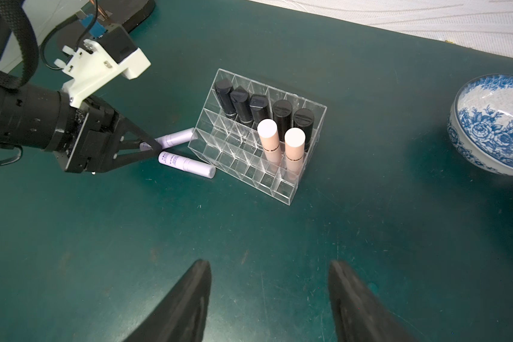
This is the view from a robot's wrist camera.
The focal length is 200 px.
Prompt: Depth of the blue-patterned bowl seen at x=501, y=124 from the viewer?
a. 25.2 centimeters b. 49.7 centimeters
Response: a

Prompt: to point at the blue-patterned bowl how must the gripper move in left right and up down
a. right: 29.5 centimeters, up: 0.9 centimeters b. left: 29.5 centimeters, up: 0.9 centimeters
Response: a

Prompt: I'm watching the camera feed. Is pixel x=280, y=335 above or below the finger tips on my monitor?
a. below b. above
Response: a

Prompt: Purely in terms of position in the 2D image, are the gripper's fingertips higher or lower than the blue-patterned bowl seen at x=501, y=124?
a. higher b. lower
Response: b

